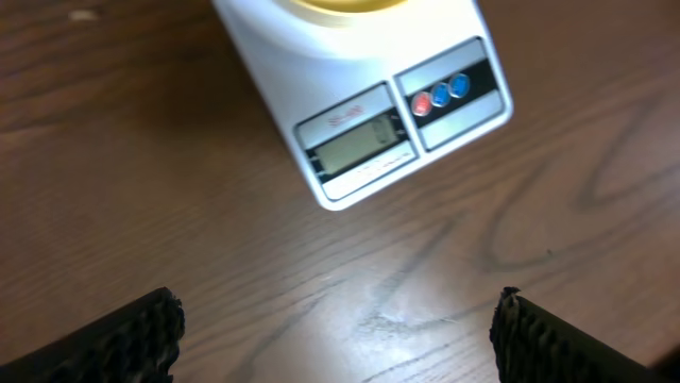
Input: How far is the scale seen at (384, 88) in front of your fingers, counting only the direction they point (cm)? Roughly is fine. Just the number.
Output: 16
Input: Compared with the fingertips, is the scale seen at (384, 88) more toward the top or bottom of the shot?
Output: top
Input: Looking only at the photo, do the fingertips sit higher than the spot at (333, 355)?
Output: yes
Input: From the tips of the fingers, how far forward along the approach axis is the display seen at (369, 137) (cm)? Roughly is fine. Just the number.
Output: 15
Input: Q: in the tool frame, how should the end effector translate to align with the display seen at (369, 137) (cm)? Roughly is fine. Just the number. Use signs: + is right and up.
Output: 2, 0
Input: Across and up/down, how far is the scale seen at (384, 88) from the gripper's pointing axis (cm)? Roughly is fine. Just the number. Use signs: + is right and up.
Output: 3, 3
